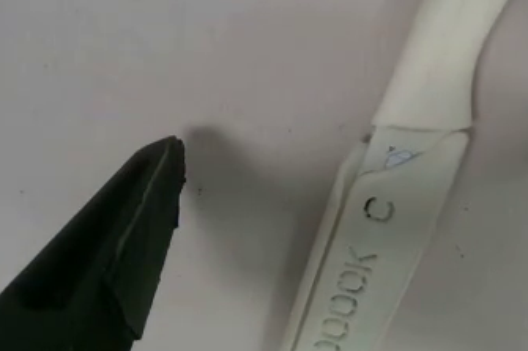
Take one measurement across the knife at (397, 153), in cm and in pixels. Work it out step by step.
True size: about 2.7 cm
Endpoints: (365, 140), (455, 177)
Size in the image = sqrt((455 - 365)^2 + (177 - 140)^2) = 97 px
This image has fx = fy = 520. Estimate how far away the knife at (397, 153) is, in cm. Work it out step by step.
Depth = focal length * true size / size in the image = 520 * 2.7 / 97 = 14.5 cm
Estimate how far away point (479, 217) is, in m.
0.146
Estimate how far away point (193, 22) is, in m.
0.135
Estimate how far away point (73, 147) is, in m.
0.140
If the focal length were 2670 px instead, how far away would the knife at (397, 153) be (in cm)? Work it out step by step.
Depth = focal length * true size / size in the image = 2670 * 2.7 / 97 = 74.3 cm
